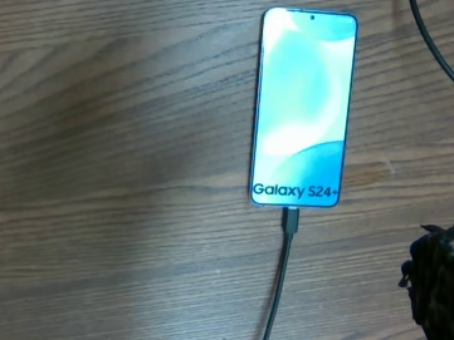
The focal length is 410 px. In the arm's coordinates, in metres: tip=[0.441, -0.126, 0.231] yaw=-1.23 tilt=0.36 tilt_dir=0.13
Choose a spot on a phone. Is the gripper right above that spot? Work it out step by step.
Phone: at (307, 37)
Spot straight below the gripper: (164, 131)
Offset right in the image: about 0.111 m
Offset up in the image: about 0.076 m
Image right, in the arm's axes = (cos(yaw), sin(yaw)) = (cos(-1.23), sin(-1.23)) = (0.334, -0.942)
Image up, in the arm's axes = (-sin(yaw), cos(yaw)) = (0.942, 0.334)
Move = offset right * image right + offset up * image up = 0.111 * (0.334, -0.942) + 0.076 * (0.942, 0.334) = (0.109, -0.079) m
Target = tip + move = (0.441, -0.126) + (0.109, -0.079) = (0.550, -0.205) m
Distance to move = sqrt(0.109^2 + (-0.079)^2) = 0.135 m
Lined up (within 0.02 m)? 0.135 >= 0.02, so no
